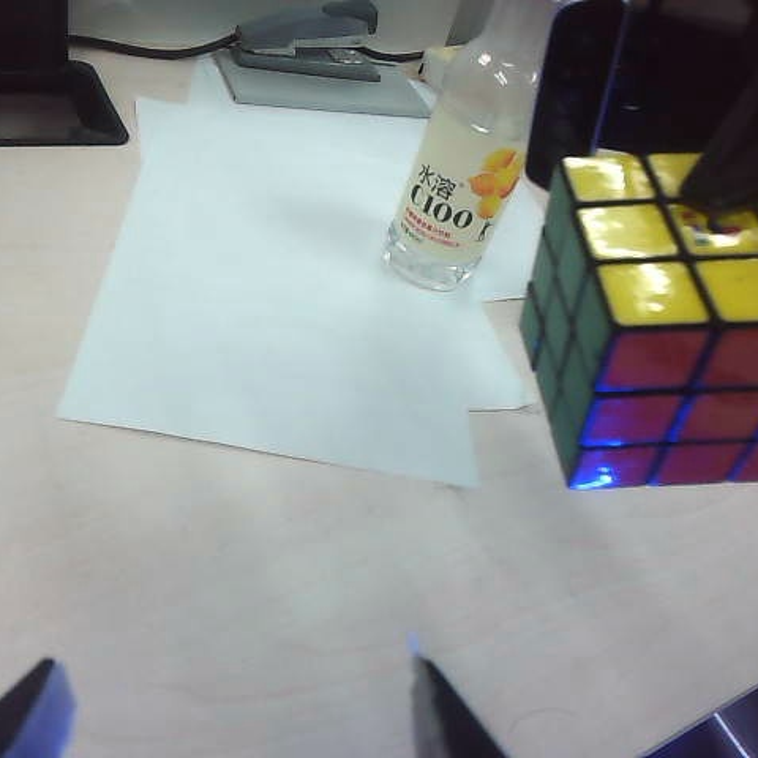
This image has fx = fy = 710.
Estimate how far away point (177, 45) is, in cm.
61.1
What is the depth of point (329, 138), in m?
0.575
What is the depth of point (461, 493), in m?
0.361
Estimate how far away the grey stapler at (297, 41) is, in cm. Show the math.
Physical size ≈ 11.3 cm
Edge pixels: (237, 41), (363, 41)
Apparent size = 363 − 237 = 126 px
Depth = focal length × physical size / apparent size = 710 × 11.3 / 126 = 63.7 cm
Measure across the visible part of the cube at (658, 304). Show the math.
Physical size ≈ 7.8 cm
Edge pixels: (658, 155), (658, 484)
Apparent size = 484 − 155 = 329 px
